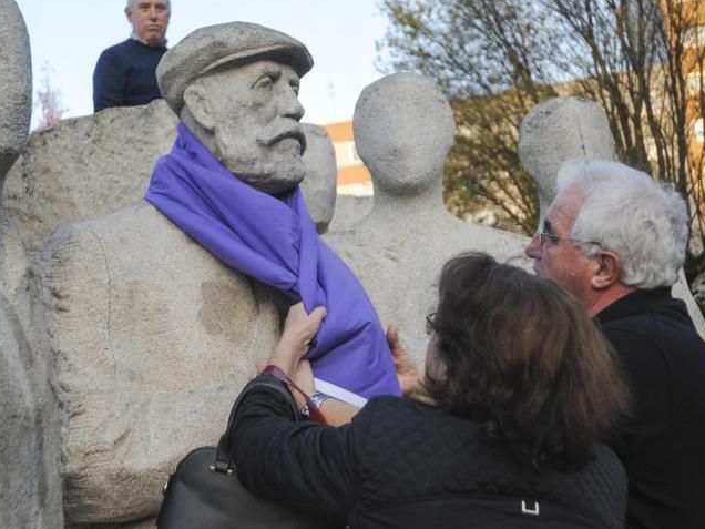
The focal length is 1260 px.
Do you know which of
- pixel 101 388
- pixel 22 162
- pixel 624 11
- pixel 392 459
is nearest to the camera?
pixel 392 459

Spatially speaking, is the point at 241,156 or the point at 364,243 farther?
the point at 364,243

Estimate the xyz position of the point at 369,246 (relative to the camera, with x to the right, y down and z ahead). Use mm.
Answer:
(60, -62, 4421)

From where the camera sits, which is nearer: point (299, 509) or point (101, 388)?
point (299, 509)

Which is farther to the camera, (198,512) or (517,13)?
(517,13)

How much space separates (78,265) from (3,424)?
579 mm

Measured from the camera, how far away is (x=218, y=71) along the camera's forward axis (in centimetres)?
325

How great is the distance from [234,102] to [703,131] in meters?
15.8

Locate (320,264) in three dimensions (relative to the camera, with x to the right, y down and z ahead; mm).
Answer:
(-82, 0, 3271)

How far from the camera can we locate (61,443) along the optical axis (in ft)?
9.22

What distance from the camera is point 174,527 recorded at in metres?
2.44

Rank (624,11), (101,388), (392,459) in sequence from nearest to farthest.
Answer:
(392,459)
(101,388)
(624,11)

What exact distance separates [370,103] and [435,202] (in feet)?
1.38

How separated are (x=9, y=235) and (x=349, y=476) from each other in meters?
1.01

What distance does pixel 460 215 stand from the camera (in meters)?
19.6

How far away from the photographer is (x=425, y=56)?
807 inches

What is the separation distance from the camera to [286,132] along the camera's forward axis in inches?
128

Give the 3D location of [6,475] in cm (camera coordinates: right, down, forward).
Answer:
(-69, 42, 249)

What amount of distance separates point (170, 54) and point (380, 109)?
1.23 m

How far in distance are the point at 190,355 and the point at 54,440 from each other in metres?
0.43

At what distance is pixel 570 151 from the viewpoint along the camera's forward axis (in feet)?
16.1

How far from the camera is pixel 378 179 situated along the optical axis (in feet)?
14.6

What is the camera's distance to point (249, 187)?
3156mm
